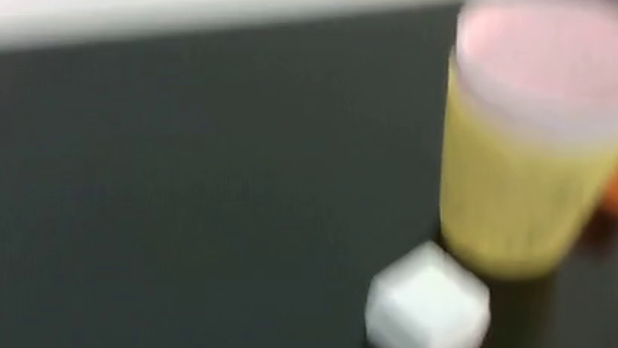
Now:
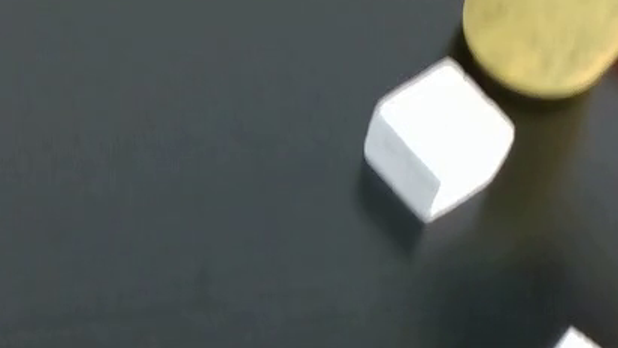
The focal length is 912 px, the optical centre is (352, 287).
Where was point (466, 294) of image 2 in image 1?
out of view
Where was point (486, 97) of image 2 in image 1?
[464, 272]
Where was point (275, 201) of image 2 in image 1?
out of view
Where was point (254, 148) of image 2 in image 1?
[273, 331]
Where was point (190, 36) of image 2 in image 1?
[215, 243]
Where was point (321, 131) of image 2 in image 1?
[328, 312]
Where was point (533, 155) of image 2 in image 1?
[512, 320]
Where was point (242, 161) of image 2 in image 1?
[263, 343]
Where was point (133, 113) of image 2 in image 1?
[169, 310]
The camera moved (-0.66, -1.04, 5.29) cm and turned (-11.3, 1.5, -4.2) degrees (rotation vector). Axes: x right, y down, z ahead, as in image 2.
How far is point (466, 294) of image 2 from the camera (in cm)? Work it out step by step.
In image 1: out of view, so can't triangulate
Depth: about 31.4 cm
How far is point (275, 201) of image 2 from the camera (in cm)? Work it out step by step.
In image 1: out of view, so can't triangulate
Depth: about 32.7 cm
